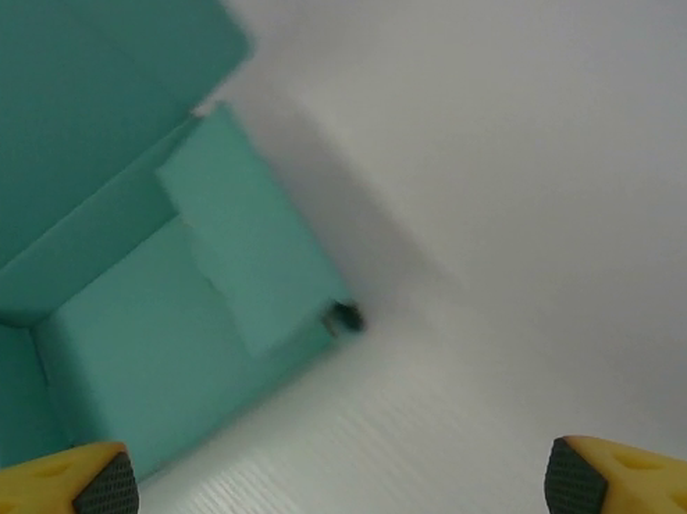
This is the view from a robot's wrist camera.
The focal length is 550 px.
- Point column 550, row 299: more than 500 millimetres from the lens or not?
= No
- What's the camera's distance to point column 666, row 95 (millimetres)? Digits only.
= 207
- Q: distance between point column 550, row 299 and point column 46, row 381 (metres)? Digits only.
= 0.226
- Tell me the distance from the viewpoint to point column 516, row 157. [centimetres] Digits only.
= 21.9
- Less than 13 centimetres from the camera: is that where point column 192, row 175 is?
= No
